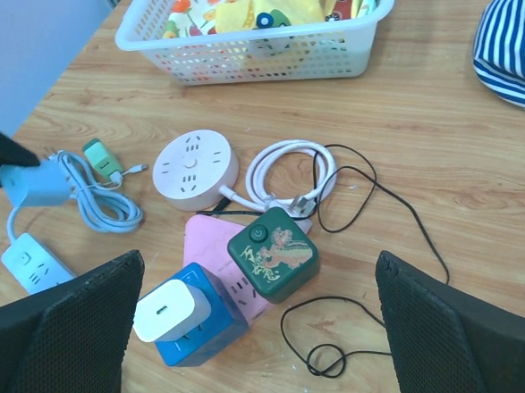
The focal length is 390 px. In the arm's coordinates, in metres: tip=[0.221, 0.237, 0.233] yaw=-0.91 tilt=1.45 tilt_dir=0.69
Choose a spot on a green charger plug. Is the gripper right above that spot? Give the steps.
Green charger plug: pixel (273, 252)
Spot straight below the gripper: (339, 370)
Error right in the image ≈ -0.032 m
Error up in the image ≈ 0.072 m
Image right, in the arm's axes = (cos(yaw), sin(yaw)) = (cos(-0.91), sin(-0.91)) = (0.614, -0.790)
Image up, in the arm's axes = (-sin(yaw), cos(yaw)) = (0.790, 0.614)
Move = error right × image right + error up × image up = -0.032 × (0.614, -0.790) + 0.072 × (0.790, 0.614) = (0.037, 0.069) m
New position = tip + move = (0.221, 0.237) + (0.037, 0.069) = (0.258, 0.306) m
Length of the move = √(0.037² + 0.069²) = 0.078 m
Lined up (within 0.02 m)? 0.078 ≥ 0.02, so no
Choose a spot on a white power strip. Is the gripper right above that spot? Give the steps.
White power strip: pixel (33, 265)
Spot straight below the gripper: (339, 370)
Error right in the image ≈ -0.338 m
Error up in the image ≈ 0.124 m
Image right, in the arm's axes = (cos(yaw), sin(yaw)) = (cos(-0.91), sin(-0.91)) = (0.614, -0.790)
Image up, in the arm's axes = (-sin(yaw), cos(yaw)) = (0.790, 0.614)
Move = error right × image right + error up × image up = -0.338 × (0.614, -0.790) + 0.124 × (0.790, 0.614) = (-0.110, 0.343) m
New position = tip + move = (0.221, 0.237) + (-0.110, 0.343) = (0.111, 0.580) m
Length of the move = √((-0.110)² + 0.343²) = 0.360 m
Lined up (within 0.02 m)? 0.360 ≥ 0.02, so no
